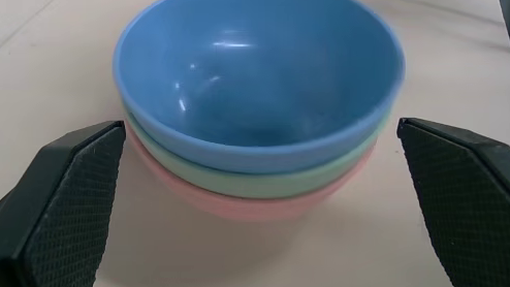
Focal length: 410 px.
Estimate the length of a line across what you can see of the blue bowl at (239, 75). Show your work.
Real span ~ 12.3 cm
Opposite edges: (114, 75), (403, 75)
Span in the image = 403 - 114 = 289 px
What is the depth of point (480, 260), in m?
0.071
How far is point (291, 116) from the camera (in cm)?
23.2
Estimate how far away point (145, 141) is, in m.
0.167
